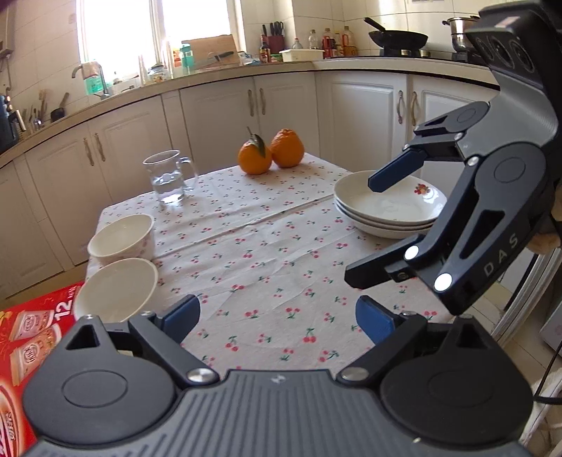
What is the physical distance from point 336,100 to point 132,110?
1018mm

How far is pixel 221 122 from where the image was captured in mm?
1188

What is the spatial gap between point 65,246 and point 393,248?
149.5cm

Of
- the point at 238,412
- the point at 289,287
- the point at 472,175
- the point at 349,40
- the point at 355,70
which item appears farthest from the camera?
the point at 349,40

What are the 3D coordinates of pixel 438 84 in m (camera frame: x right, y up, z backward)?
(0.582, 0.549, -0.696)

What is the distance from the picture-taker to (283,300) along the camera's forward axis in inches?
10.97

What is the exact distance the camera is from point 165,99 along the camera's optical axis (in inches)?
39.47

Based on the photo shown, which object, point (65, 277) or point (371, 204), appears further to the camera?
point (65, 277)

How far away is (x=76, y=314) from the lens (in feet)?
0.668

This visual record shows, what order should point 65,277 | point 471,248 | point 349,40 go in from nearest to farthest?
1. point 471,248
2. point 65,277
3. point 349,40

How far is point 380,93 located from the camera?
3.124 ft

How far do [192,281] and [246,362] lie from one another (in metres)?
0.140

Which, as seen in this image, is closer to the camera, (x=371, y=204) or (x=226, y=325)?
(x=226, y=325)

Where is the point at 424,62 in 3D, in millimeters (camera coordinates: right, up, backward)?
(514, 608, -658)

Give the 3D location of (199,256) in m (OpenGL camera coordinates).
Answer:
(-0.111, -0.028, -0.358)

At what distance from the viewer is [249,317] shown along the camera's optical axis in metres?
0.263

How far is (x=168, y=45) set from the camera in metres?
1.190

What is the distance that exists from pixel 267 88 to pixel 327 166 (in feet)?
2.836

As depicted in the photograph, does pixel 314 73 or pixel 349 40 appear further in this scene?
pixel 349 40

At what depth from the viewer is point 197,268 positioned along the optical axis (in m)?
0.336

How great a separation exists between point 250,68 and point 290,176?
0.862 meters

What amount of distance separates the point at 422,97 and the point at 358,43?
0.988 meters

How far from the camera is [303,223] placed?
0.404m
